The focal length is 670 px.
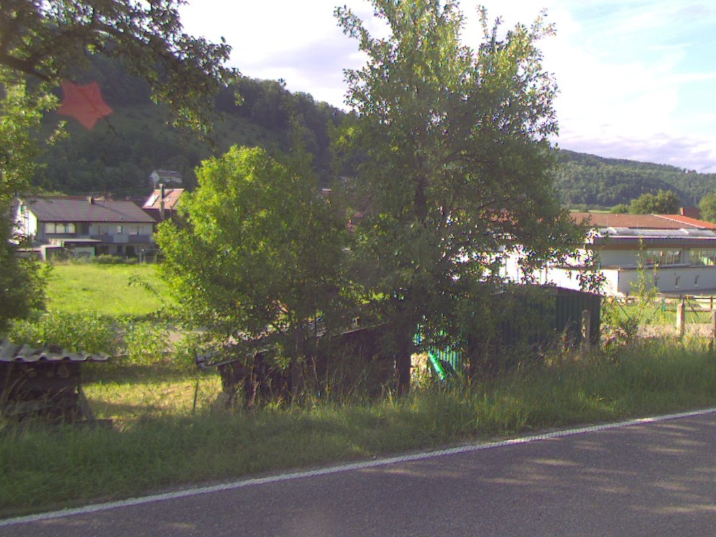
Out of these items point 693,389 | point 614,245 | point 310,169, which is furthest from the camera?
point 614,245

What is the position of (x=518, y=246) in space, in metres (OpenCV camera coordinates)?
(1.89, -0.25, 7.80)

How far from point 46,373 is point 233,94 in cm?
507

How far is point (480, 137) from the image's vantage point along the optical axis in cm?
736

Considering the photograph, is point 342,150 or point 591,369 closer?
point 591,369

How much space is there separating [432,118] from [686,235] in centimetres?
6284

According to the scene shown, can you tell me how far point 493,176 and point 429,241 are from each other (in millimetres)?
1197

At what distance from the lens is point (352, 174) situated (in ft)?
25.9

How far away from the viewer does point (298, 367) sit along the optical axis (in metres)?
7.73

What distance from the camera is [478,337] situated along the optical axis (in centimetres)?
891

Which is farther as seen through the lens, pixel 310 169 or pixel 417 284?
pixel 310 169

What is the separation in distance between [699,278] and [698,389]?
62912 mm

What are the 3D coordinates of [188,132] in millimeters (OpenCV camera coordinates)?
(-2609, -2017, 10477)

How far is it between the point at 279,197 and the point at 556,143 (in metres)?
3.69

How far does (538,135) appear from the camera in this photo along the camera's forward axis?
8.85 m

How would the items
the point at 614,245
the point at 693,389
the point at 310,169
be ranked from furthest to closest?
1. the point at 614,245
2. the point at 310,169
3. the point at 693,389

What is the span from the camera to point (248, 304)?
7727 mm

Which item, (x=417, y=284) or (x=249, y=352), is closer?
(x=417, y=284)

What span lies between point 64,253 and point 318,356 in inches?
2740

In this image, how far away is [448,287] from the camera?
26.8 feet

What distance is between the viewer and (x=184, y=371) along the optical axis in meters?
14.3

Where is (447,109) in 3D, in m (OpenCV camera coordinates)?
(1.02, -1.73, 7.50)

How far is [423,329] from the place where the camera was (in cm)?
779
